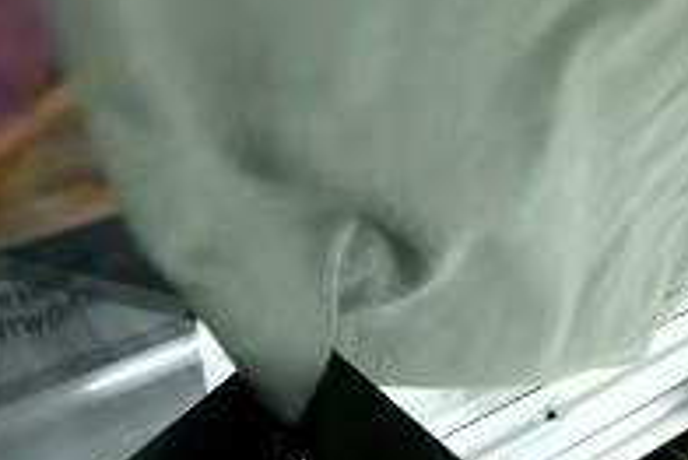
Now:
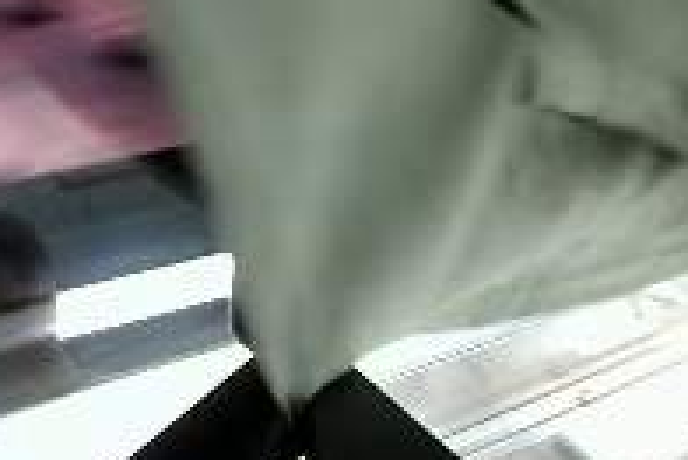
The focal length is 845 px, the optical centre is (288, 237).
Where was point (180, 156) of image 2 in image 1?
moved
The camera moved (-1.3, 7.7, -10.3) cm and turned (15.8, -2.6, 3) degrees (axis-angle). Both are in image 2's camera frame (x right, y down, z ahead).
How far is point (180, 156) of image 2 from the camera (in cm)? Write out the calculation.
Same point in image 1: it moved, so can't triangulate
Depth ~ 23.7 cm
